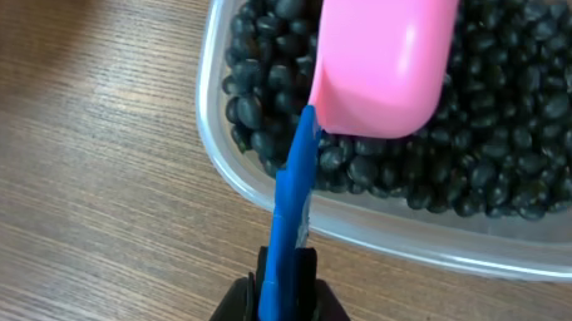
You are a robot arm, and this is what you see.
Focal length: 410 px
How long would a straight line from the surface at [558, 230] to the surface at [121, 65] be?
Around 225 mm.

Who is nearer to the camera, the surface at [380, 210] or the surface at [513, 310]?
The nearer one is the surface at [380, 210].

please estimate depth for the surface at [121, 65]
Approximately 222 mm.

Distance of the surface at [558, 230] from the lens?
The surface at [558, 230] sits about 168 mm away.

The surface at [493, 95] — depth?
Depth: 170 mm.

I'd like to know the distance between the surface at [513, 310] and the surface at [380, 210].
Around 99 mm, point to point.

is the camera less than 52 mm away from the surface at [334, 316]
No.

Can you estimate how far the surface at [493, 95] is from the surface at [132, 28]?
That's roughly 184 mm.

